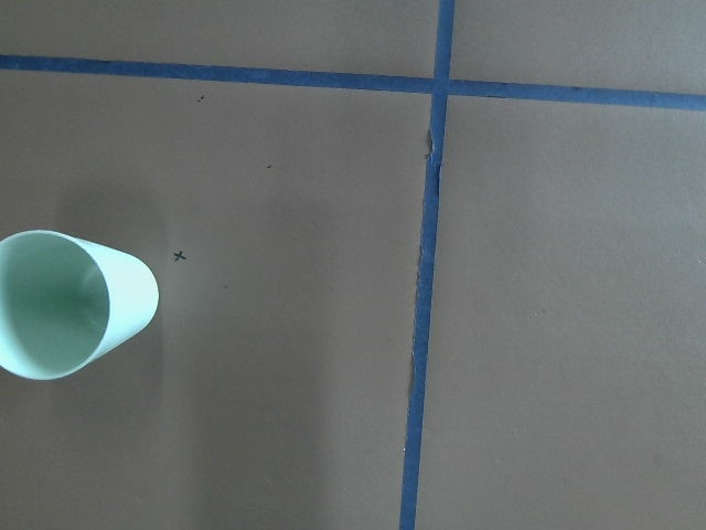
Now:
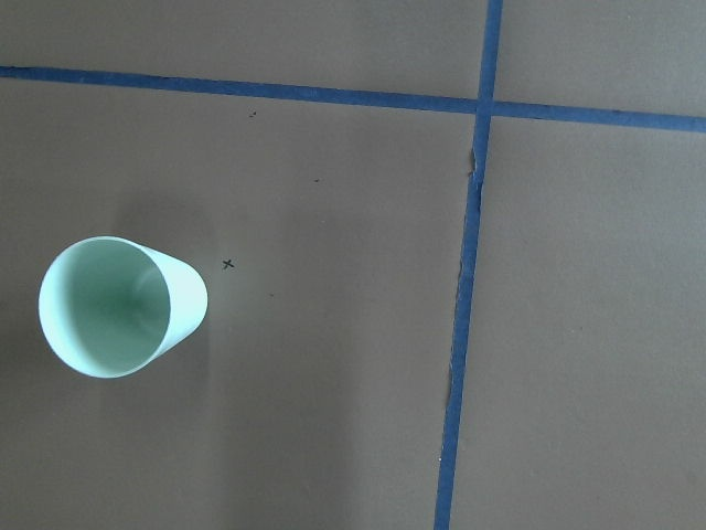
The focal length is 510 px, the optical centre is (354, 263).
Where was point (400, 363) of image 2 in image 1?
[362, 353]
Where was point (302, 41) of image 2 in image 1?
[250, 20]
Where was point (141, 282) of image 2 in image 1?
[88, 277]
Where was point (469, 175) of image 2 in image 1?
[426, 156]
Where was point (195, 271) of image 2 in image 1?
[144, 264]
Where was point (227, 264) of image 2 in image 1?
[178, 256]
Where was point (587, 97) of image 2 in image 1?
[545, 74]
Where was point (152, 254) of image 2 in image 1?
[90, 247]
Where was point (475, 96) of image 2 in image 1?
[431, 75]
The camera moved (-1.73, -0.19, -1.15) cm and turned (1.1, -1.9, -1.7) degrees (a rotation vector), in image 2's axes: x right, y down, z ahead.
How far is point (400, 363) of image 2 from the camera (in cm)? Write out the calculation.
Same point in image 1: (362, 353)
Lens distortion: small
With the camera's turn undone = (362, 353) rotated by (-1.1, 1.9, 1.7) degrees = (376, 364)
Parallax in x = 376 − 400 = -24 px
Pixels from centre = 376 − 354 = 22 px
Depth = (focal length × move right − pixels from centre × move ahead) / parallax = (510 × (-1.73) − 22 × (-1.15)) / (-24) = (-882.3 − (-25.3)) / (-24) = -857 / (-24) = 35.7 cm
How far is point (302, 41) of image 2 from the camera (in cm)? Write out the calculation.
Same point in image 1: (250, 20)
Lens distortion: small
With the camera's turn undone = (250, 20) rotated by (-1.1, 1.9, 1.7) degrees = (275, 31)
Parallax in x = 275 − 302 = -27 px
Pixels from centre = 275 − 354 = -79 px
Depth = (focal length × move right − pixels from centre × move ahead) / parallax = (510 × (-1.73) − (-79) × (-1.15)) / (-27) = (-882.3 − 90.85) / (-27) = -973.15 / (-27) = 36.0 cm
